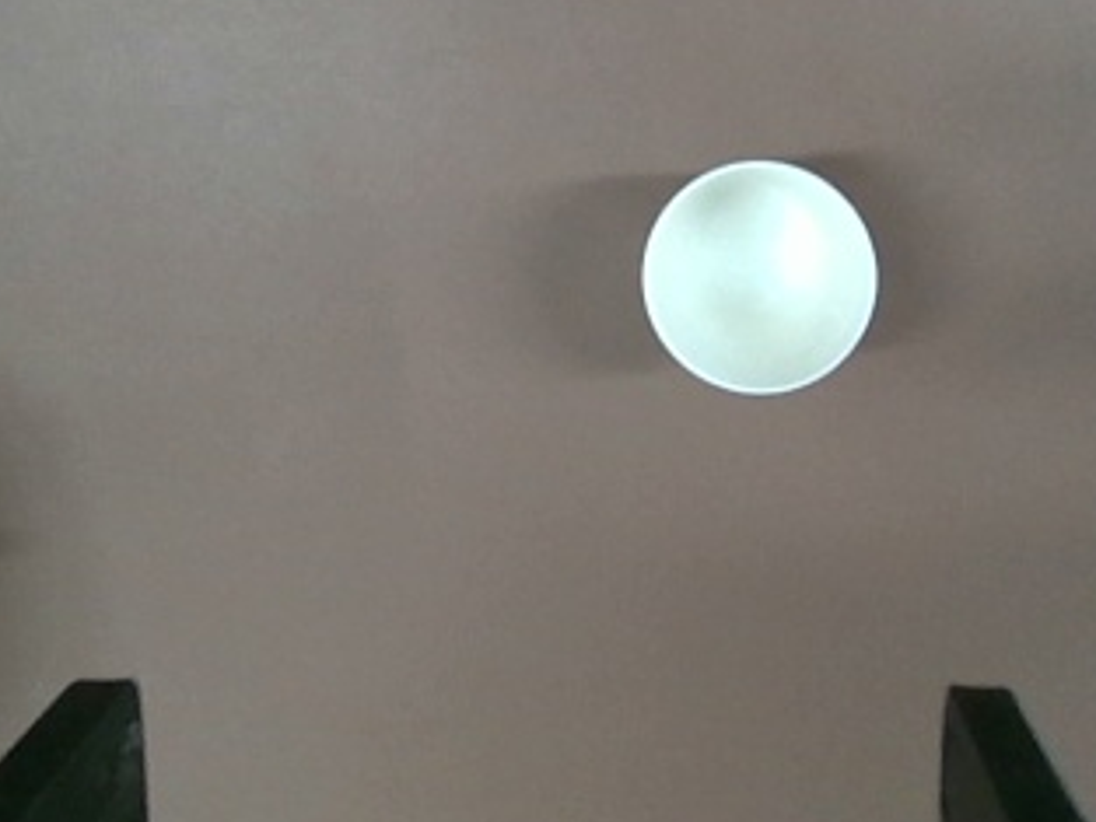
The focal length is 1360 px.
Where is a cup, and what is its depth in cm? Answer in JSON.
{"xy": [758, 281], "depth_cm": 48.6}
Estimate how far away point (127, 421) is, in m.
0.544
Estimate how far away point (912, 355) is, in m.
0.534
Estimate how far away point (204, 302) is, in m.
0.537
